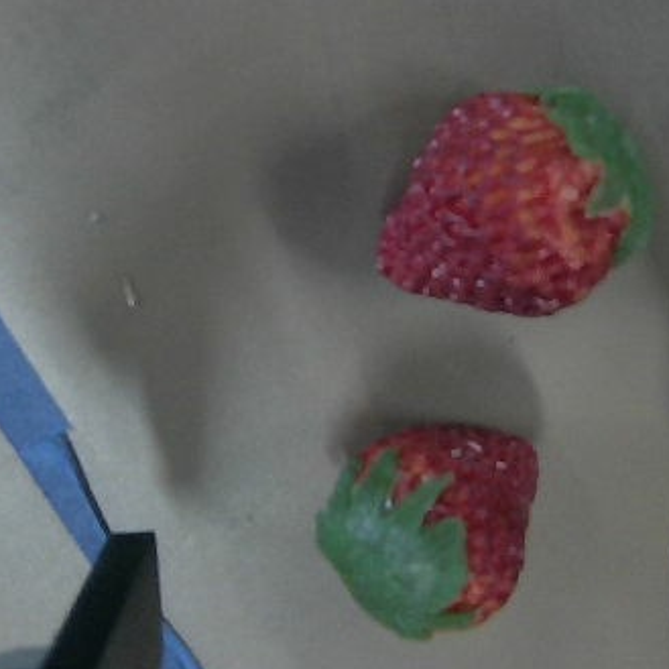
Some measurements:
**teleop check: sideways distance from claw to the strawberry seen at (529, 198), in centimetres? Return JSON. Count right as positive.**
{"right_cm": 1.3}

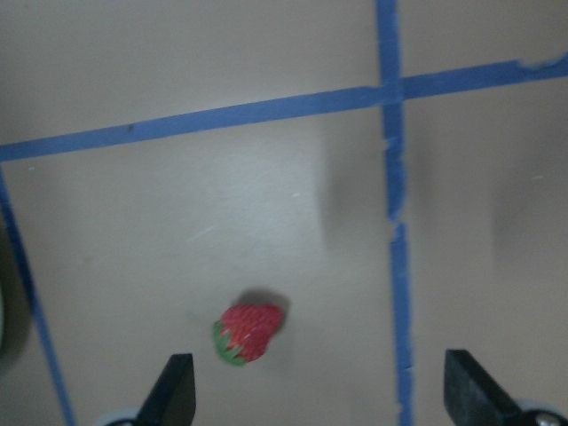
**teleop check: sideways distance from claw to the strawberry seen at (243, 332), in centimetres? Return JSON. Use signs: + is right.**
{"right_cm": -3.5}

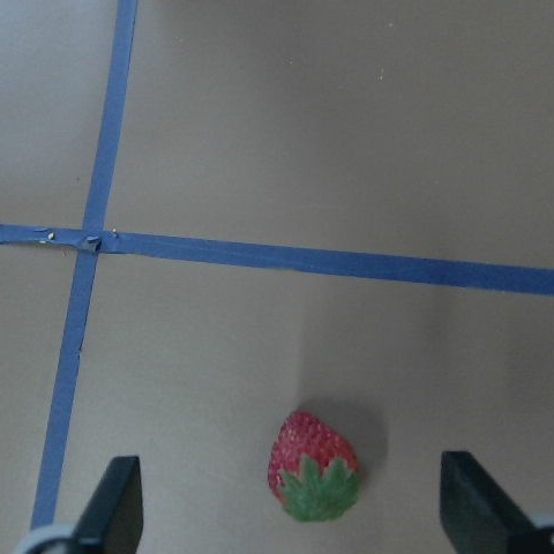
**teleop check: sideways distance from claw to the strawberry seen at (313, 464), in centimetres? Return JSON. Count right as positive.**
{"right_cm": 1.0}

